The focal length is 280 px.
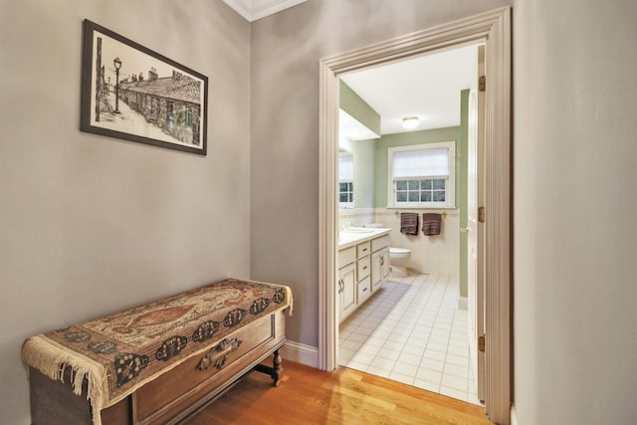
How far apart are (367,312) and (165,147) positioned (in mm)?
2526

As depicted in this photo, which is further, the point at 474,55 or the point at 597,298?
the point at 474,55

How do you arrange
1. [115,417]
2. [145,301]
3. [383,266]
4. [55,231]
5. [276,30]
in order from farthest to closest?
1. [383,266]
2. [276,30]
3. [145,301]
4. [55,231]
5. [115,417]

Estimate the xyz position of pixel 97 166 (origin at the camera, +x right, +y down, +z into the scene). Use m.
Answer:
(-1.07, -0.22, 1.37)

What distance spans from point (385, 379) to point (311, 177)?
1441 millimetres

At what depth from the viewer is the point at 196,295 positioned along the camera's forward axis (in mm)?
1668

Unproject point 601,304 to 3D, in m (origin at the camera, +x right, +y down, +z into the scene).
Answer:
(0.52, 0.17, 0.52)

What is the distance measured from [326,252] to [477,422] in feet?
4.00

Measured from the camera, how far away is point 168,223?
1.68 meters

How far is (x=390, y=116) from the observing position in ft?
14.2

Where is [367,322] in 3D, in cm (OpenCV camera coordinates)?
(49, 110, 282)

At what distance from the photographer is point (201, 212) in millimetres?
1875

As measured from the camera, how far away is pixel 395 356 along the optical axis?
216cm

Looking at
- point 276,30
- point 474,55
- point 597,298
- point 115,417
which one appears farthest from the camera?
point 474,55

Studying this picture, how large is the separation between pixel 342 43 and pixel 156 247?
1.73m

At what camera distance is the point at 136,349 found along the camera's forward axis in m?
1.04

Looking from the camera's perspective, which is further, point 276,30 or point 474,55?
point 474,55

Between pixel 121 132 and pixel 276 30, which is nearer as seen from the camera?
pixel 121 132

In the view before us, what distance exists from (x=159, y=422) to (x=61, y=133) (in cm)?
130

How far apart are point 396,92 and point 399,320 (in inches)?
103

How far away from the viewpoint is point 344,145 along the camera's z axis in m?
4.23

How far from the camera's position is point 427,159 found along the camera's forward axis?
5043 mm

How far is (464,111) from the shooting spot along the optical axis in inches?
127
